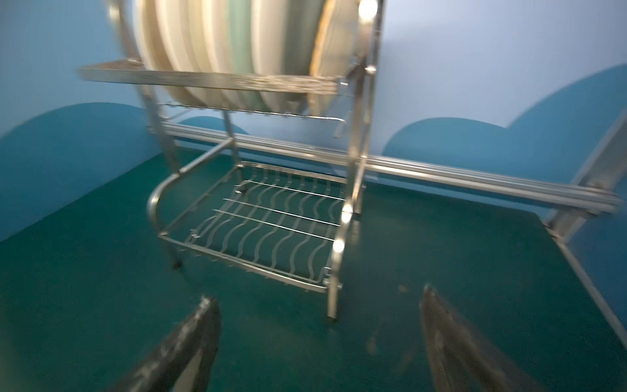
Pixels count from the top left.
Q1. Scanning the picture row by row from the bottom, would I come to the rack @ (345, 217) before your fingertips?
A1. no

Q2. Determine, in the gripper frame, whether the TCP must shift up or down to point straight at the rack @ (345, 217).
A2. down

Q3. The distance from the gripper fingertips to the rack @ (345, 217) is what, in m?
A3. 0.210m

